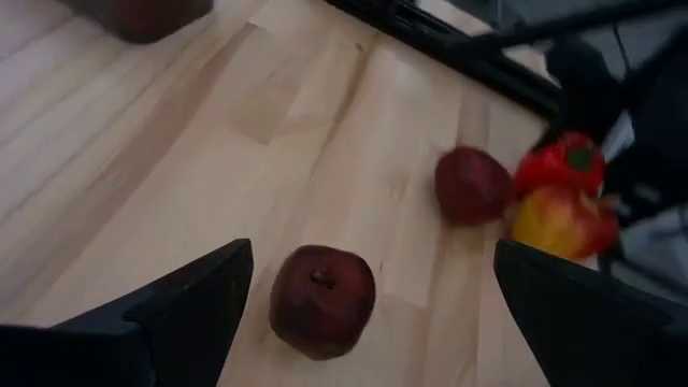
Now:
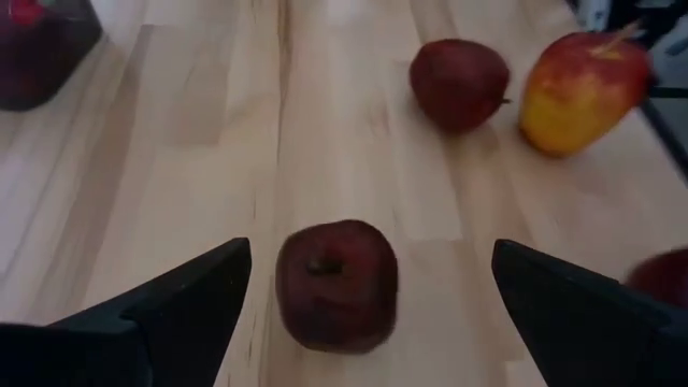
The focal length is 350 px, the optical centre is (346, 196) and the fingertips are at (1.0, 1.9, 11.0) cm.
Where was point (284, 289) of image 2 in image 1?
[286, 283]
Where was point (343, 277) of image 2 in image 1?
[333, 292]
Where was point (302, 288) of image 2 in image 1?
[301, 288]
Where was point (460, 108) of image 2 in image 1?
[466, 207]
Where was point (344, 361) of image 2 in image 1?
[297, 360]
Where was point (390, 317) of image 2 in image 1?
[354, 339]
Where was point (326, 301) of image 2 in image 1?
[315, 304]
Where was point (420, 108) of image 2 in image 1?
[435, 193]
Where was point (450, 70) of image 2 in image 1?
[471, 176]
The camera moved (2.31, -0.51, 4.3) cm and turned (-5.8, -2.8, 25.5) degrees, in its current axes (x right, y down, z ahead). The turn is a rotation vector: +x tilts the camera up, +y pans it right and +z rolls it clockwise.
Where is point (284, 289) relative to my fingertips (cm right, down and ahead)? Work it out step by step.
In image 1: (286, 283)
Lens distortion: small
Without the rotation = (286, 283) rotated by (5.8, 2.8, -25.5) degrees = (338, 260)
Disparity in x = 338 - 284 = 54 px
Pixels from centre = 338 - 346 = -8 px
Depth = (focal length * move right - pixels from centre * move ahead) / disparity = (350 * 2.31 - (-8) * 4.3) / 54 = (808.5 - (-34.4)) / 54 = 842.9 / 54 = 15.6 cm
Right of the camera = (x - centre x) * depth / focal length = (284 - 346) * 15.6 / 350 = -2.8 cm
Down from the camera = (y - centre y) * depth / focal length = (289 - 196) * 15.6 / 350 = 4.1 cm
From the fingertips = (right, down, depth) - fingertips = (-2.8, 4.1, 15.6) - (1.0, 1.9, 11.0) = (-3.8, 2.2, 4.6) cm
If I closed now, would that point be between the fingertips? no
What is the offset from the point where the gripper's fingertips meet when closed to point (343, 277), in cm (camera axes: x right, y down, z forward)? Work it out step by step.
In image 1: (333, 292)
Lens distortion: small
Without the rotation = (333, 292) rotated by (5.8, 2.8, -25.5) degrees = (384, 249)
Disparity in x = 384 - 343 = 41 px
Pixels from centre = 384 - 346 = 38 px
Depth = (focal length * move right - pixels from centre * move ahead) / disparity = (350 * 2.31 - 38 * 4.3) / 41 = (808.5 - 163.4) / 41 = 645.1 / 41 = 15.7 cm
Right of the camera = (x - centre x) * depth / focal length = (343 - 346) * 15.7 / 350 = -0.1 cm
Down from the camera = (y - centre y) * depth / focal length = (277 - 196) * 15.7 / 350 = 3.6 cm
From the fingertips = (right, down, depth) - fingertips = (-0.1, 3.6, 15.7) - (1.0, 1.9, 11.0) = (-1.1, 1.7, 4.7) cm
If I closed now, would that point be between the fingertips? no
